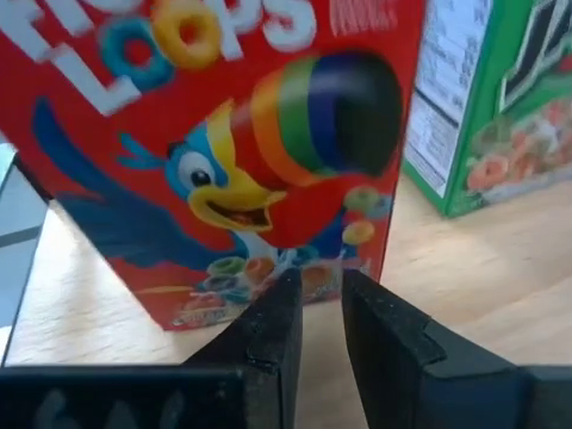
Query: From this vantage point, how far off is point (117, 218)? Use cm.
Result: roughly 8.0 cm
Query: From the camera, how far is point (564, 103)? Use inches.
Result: roughly 4.5 in
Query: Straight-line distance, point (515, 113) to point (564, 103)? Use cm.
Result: roughly 1.7 cm
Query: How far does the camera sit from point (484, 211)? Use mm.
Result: roughly 143 mm
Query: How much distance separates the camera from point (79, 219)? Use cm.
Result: roughly 7.9 cm
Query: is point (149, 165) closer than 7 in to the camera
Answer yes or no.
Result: yes
